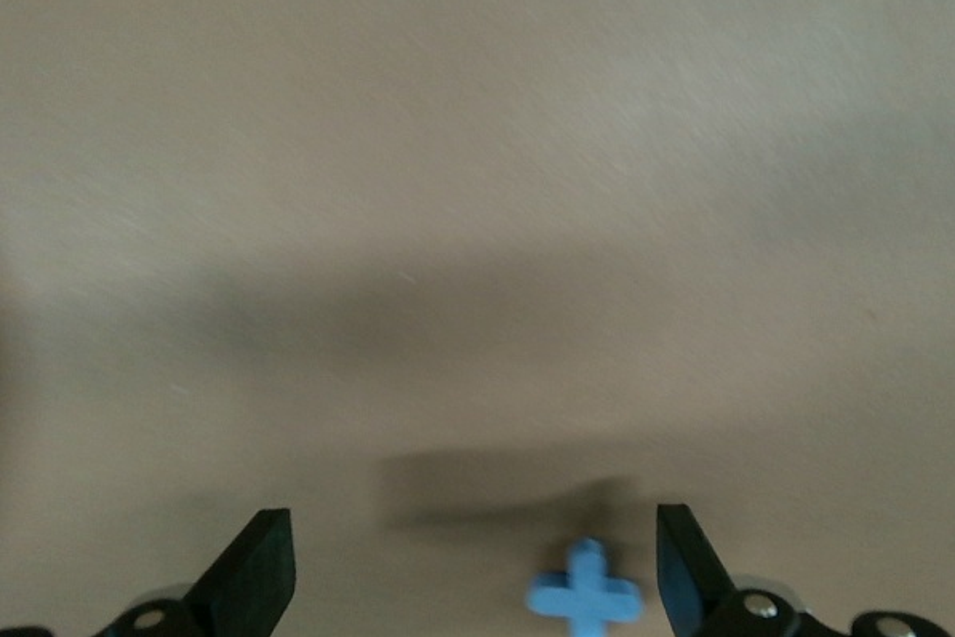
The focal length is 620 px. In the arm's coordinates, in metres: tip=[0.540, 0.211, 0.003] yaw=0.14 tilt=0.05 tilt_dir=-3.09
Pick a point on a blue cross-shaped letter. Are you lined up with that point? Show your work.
Blue cross-shaped letter: at (592, 599)
Going straight down, the gripper lands at: (478, 504)
Error right in the picture ≈ 0.031 m
Error up in the picture ≈ -0.024 m
Picture right, in the arm's axes = (cos(yaw), sin(yaw)) = (cos(0.14), sin(0.14)) = (0.990, 0.140)
Picture up, in the arm's axes = (-sin(yaw), cos(yaw)) = (-0.140, 0.990)
Move = error right · picture right + error up · picture up = 0.031 · (0.990, 0.140) + (-0.024) · (-0.140, 0.990) = (0.034, -0.019) m
Target = tip + move = (0.540, 0.211) + (0.034, -0.019) = (0.574, 0.192) m
Distance to move = √(0.034² + (-0.019)²) = 0.039 m
Lined up (within 0.02 m)? 0.039 ≥ 0.02, so no
